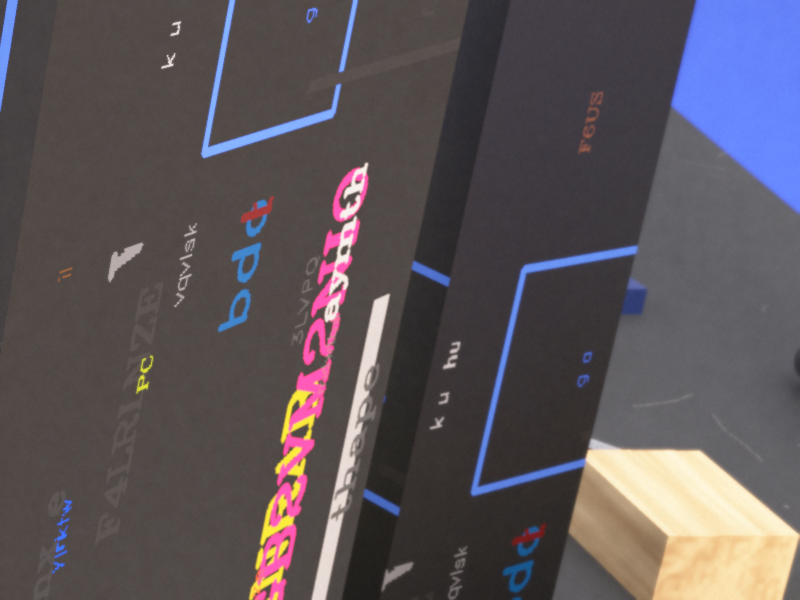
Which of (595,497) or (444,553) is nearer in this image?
(444,553)

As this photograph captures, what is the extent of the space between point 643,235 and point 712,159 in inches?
5.41

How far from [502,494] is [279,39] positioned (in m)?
0.192

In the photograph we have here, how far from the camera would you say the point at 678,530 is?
70.1cm

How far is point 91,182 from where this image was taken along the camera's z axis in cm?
40.9

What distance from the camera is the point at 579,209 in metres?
0.596

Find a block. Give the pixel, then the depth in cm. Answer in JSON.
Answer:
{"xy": [679, 528], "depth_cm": 70.2}

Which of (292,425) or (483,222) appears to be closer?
(292,425)

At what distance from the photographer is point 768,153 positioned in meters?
3.738

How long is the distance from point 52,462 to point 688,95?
358.5 cm

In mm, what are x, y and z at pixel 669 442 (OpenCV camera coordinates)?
(82, 43, 822)

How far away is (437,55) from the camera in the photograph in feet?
1.673

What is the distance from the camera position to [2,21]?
0.389 metres

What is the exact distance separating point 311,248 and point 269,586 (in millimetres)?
72

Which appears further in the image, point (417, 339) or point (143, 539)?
point (417, 339)

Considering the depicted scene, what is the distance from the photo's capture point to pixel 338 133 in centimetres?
48.2

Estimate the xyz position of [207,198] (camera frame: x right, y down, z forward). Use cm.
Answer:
(-3.2, -1.7, 44.5)

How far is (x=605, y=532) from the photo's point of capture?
724 mm
